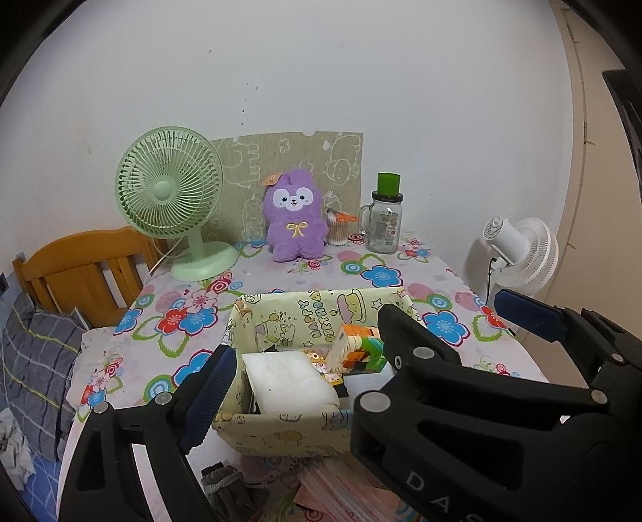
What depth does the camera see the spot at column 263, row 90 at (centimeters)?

approx. 46.3 cm

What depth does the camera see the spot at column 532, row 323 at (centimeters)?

approx. 10.6 cm

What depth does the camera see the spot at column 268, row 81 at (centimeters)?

approx. 45.1 cm

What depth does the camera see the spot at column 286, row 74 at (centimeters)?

approx. 44.8 cm

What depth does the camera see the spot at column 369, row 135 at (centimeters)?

approx. 56.9 cm

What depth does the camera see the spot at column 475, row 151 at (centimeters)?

approx. 61.6 cm

